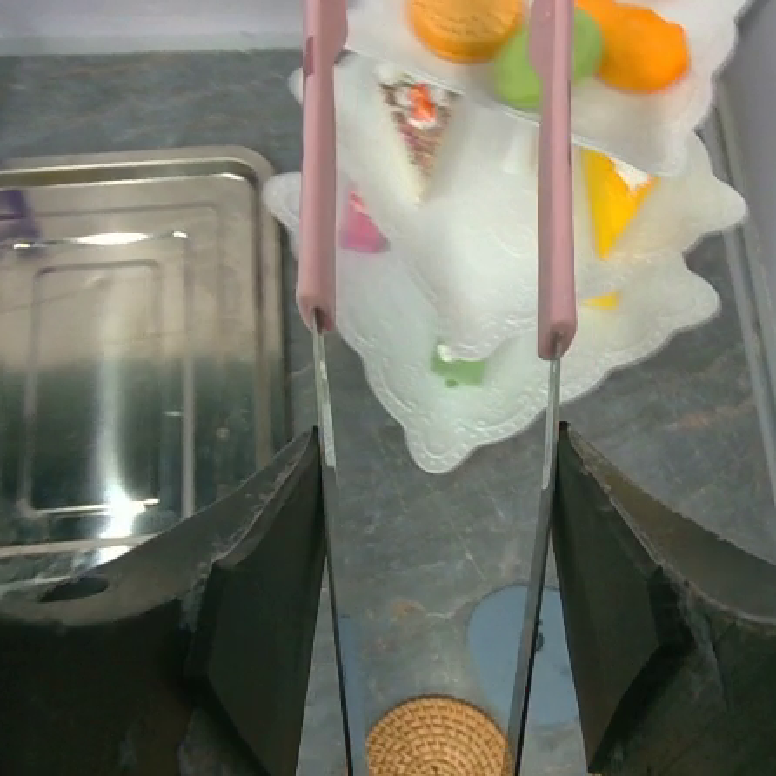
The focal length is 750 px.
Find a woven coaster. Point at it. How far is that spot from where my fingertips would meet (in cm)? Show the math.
Where the fingertips would meet: at (440, 446), depth: about 15.0 cm
Woven coaster: at (434, 740), depth: about 45.8 cm
Forward = object depth - fingertip depth = 45.8 - 15.0 = 30.8 cm
Right of the fingertips: about -0.7 cm
Down from the fingertips: about 21.5 cm
Distance = sqrt(forward^2 + right^2 + down^2) = sqrt(30.8^2 + (-0.7)^2 + 21.5^2) = 37.6 cm
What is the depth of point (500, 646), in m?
0.479
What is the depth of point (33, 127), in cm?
57.2
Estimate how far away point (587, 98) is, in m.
0.297
